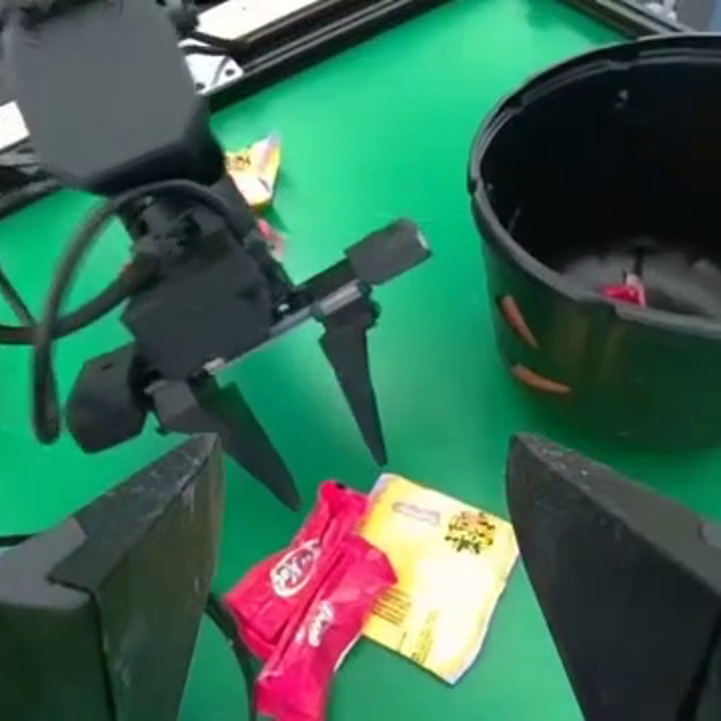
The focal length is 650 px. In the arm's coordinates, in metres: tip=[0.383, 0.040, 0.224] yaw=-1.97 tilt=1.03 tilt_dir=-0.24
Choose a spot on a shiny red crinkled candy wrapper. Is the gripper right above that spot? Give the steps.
Shiny red crinkled candy wrapper: pixel (269, 599)
Spot straight below the gripper: (459, 698)
Gap right in the picture ≈ -0.082 m
Gap up in the picture ≈ 0.043 m
Picture right, in the arm's axes = (cos(yaw), sin(yaw)) = (cos(-1.97), sin(-1.97)) = (-0.389, -0.921)
Picture up, in the arm's axes = (-sin(yaw), cos(yaw)) = (0.921, -0.389)
Move = gap right * picture right + gap up * picture up = -0.082 * (-0.389, -0.921) + 0.043 * (0.921, -0.389) = (0.072, 0.059) m
Target = tip + move = (0.383, 0.040) + (0.072, 0.059) = (0.455, 0.099) m
Length of the move = sqrt(0.072^2 + 0.059^2) = 0.093 m
Lined up (within 0.02 m)? 0.093 >= 0.02, so no
